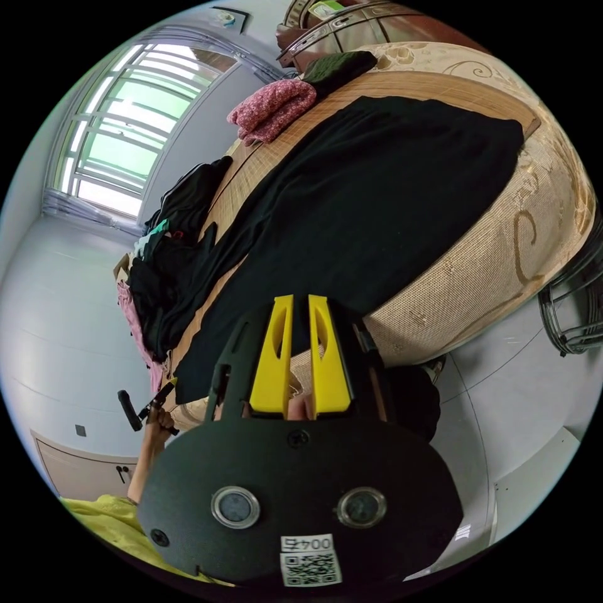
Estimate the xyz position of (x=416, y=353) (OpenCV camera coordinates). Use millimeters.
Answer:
(139, 59, 185)

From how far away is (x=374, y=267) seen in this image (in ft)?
0.529

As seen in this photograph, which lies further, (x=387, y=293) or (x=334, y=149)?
(x=334, y=149)

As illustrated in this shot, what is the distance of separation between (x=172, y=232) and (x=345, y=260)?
94.8cm

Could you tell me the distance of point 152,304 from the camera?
0.628 m

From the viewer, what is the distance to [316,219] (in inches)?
8.89

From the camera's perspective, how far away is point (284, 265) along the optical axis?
0.834 ft

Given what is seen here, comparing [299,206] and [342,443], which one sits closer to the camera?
[342,443]

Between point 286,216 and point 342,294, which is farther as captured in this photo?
point 286,216

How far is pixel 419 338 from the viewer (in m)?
0.159

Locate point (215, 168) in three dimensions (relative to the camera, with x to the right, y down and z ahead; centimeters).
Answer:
(-52.5, -81.3, 77.1)

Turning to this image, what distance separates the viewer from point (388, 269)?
0.152 metres

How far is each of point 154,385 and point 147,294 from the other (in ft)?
2.658

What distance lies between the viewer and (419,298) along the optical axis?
0.453ft

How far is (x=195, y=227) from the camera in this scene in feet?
2.430

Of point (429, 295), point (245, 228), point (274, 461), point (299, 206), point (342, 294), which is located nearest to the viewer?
point (274, 461)

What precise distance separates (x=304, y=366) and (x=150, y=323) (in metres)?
0.902

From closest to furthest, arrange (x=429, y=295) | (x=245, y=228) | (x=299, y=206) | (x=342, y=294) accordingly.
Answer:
(x=429, y=295), (x=342, y=294), (x=299, y=206), (x=245, y=228)

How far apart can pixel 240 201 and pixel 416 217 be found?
528 mm

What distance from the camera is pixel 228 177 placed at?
70.7 centimetres

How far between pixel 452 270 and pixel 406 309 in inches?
2.23

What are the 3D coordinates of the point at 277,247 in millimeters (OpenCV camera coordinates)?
(-43, -95, 277)

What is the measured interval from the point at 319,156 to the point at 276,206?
0.387 feet
